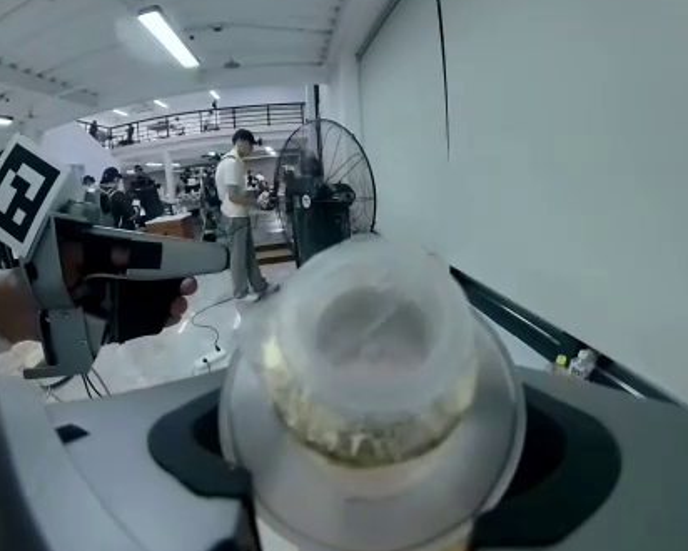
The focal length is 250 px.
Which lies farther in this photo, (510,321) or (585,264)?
(510,321)

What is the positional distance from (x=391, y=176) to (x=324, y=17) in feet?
6.63

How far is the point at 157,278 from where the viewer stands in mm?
159

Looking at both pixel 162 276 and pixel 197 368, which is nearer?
pixel 162 276

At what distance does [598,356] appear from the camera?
0.61m

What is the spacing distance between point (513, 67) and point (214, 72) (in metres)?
4.14

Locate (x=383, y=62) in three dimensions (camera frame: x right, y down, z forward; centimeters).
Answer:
(31.4, -190.8, 177.9)

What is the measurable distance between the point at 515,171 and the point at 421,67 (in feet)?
3.43

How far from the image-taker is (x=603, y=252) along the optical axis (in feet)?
1.73

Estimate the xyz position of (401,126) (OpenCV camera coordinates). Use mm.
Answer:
(428, -1142, 1689)

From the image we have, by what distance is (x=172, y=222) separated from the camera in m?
3.47

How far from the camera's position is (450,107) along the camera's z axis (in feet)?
3.60

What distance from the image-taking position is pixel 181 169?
4.40 m

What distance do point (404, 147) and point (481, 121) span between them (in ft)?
2.88

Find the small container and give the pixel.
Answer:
(364, 364)

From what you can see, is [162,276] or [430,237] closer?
[162,276]

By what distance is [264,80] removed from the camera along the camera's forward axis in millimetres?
3090

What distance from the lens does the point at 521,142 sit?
732mm
